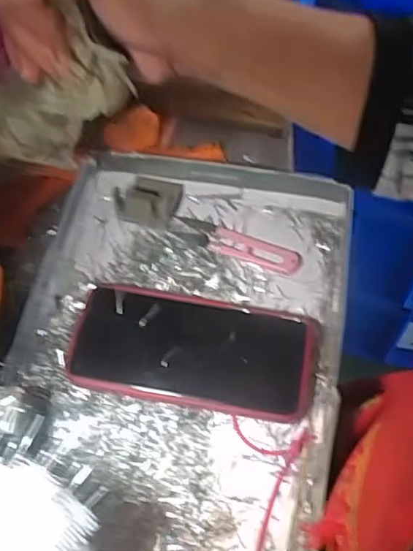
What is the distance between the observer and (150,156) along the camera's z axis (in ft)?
1.534

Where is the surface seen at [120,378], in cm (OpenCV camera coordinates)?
(-5.6, 6.8, 38.0)

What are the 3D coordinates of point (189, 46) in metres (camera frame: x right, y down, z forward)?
(-0.008, -0.110, 0.290)

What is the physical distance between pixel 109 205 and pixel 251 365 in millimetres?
184

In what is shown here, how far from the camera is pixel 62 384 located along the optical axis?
382 mm

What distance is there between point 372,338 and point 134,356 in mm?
770

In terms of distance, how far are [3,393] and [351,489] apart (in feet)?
0.649

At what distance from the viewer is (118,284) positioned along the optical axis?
43.2 centimetres

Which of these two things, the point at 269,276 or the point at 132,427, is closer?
the point at 132,427

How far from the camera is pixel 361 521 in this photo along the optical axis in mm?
287

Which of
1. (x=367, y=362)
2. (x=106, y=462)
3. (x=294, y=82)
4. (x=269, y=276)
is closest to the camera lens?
(x=294, y=82)

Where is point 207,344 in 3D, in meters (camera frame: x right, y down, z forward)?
(0.001, 0.047, 0.393)

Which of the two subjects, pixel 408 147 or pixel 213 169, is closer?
pixel 408 147

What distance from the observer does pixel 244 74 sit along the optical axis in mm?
312

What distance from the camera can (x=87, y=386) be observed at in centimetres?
38.2

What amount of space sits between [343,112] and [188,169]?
16.5cm

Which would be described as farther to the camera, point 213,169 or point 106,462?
point 213,169

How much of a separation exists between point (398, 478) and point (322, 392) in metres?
0.124

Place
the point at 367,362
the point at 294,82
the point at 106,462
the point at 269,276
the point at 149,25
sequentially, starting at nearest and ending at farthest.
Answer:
the point at 149,25 → the point at 294,82 → the point at 106,462 → the point at 269,276 → the point at 367,362

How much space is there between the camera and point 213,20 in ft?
0.922

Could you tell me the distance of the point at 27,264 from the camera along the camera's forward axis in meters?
0.459

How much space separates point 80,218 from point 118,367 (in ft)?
0.487

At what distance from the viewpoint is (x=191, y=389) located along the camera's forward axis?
375 mm
